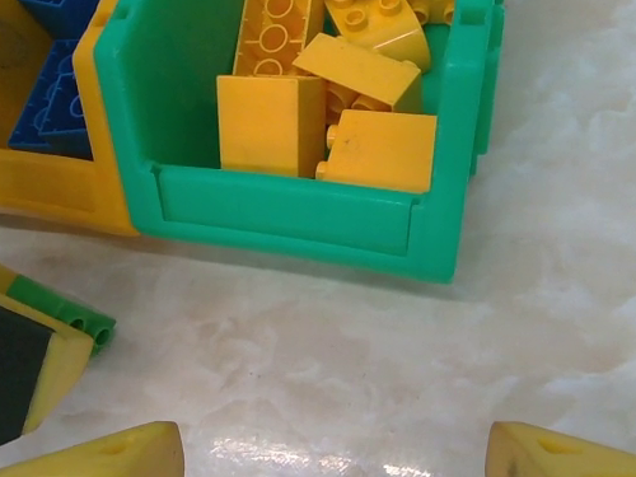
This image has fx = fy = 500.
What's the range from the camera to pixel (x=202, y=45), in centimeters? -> 20.2 centimeters.
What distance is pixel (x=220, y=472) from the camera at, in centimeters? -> 17.8 centimeters.
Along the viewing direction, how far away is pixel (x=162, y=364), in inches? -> 8.0 inches.
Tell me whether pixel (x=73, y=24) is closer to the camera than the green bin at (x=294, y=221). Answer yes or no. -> No.
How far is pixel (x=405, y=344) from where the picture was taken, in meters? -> 0.179 meters.
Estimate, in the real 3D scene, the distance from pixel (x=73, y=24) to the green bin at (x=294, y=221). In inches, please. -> 6.8 inches.
